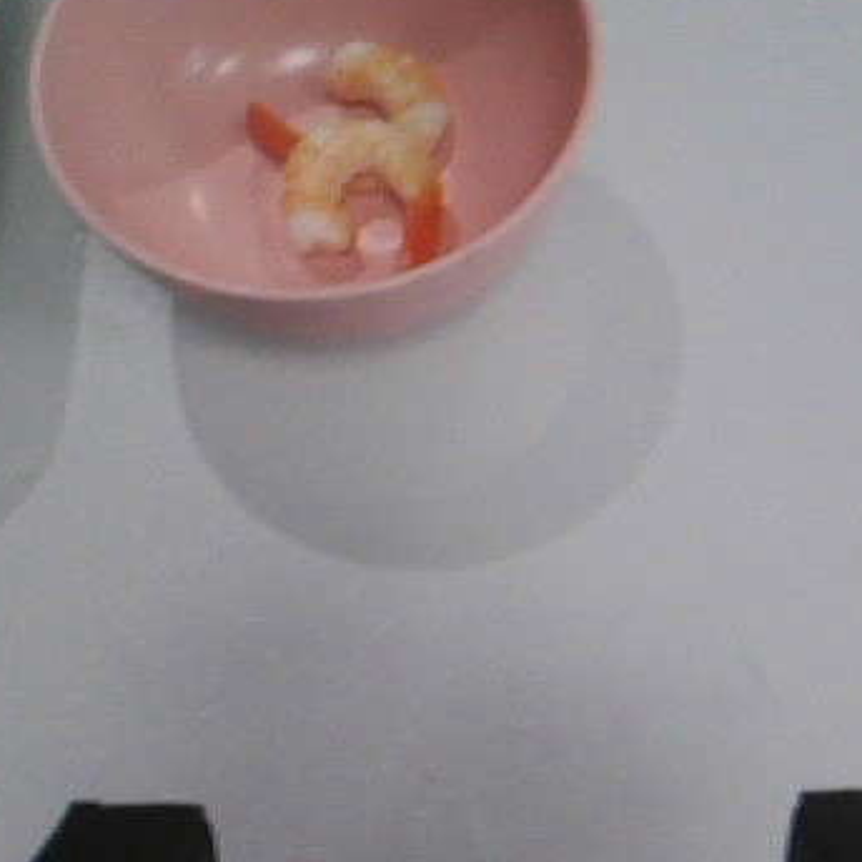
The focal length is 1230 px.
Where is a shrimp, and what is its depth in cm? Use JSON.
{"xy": [382, 76], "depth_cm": 33.8}
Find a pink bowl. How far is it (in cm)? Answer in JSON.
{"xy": [149, 71], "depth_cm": 32.1}
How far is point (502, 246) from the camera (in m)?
0.279
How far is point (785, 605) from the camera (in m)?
0.303
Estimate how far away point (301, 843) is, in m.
0.288
